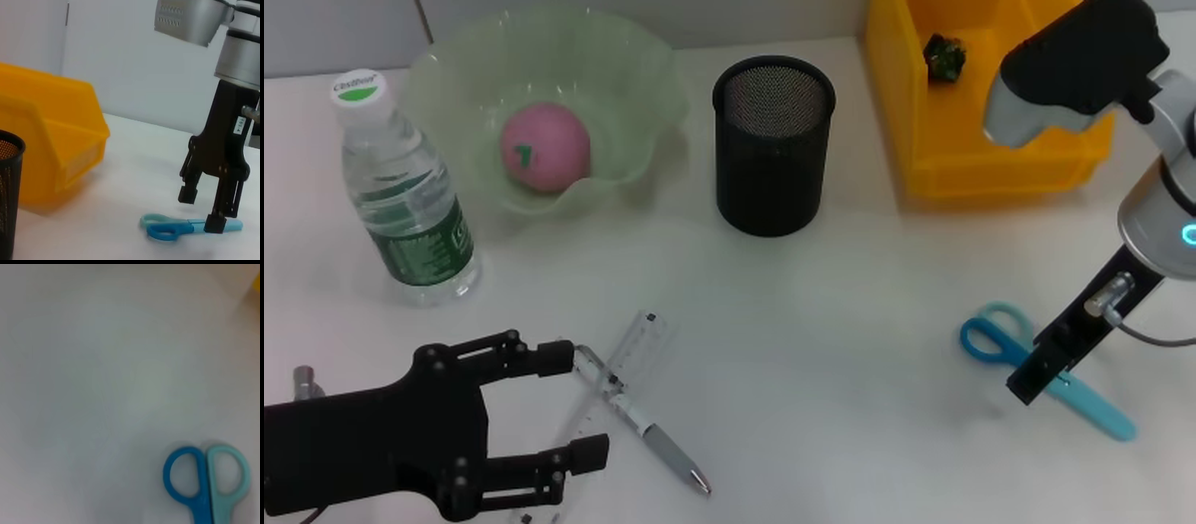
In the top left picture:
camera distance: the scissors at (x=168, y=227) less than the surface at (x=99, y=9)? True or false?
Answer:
True.
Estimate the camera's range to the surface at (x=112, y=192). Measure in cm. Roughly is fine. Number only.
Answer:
56
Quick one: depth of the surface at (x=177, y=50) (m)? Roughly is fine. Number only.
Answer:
0.85
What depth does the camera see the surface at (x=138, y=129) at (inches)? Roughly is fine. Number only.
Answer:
33
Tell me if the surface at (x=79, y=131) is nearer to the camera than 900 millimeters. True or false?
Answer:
True.
